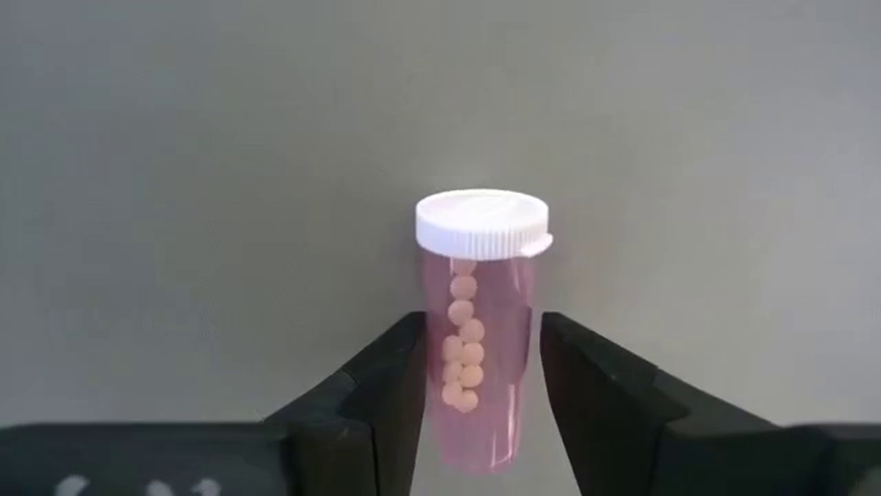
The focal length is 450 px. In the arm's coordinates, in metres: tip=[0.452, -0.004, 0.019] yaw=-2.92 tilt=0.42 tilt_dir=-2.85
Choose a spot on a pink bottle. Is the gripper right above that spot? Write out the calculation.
Pink bottle: pixel (475, 350)
Where the gripper would land: (485, 331)
Gap right in the image ≈ -0.008 m
Gap up in the image ≈ 0.002 m
Image right, in the arm's axes = (cos(yaw), sin(yaw)) = (cos(-2.92), sin(-2.92)) = (-0.976, -0.220)
Image up, in the arm's axes = (-sin(yaw), cos(yaw)) = (0.220, -0.976)
Move = gap right * image right + gap up * image up = -0.008 * (-0.976, -0.220) + 0.002 * (0.220, -0.976) = (0.008, 0.000) m
Goal = tip + move = (0.452, -0.004) + (0.008, 0.000) = (0.460, -0.004) m
Distance to move = sqrt(0.008^2 + 0.000^2) = 0.008 m
Lined up (within 0.02 m)? 0.008 < 0.02, so yes
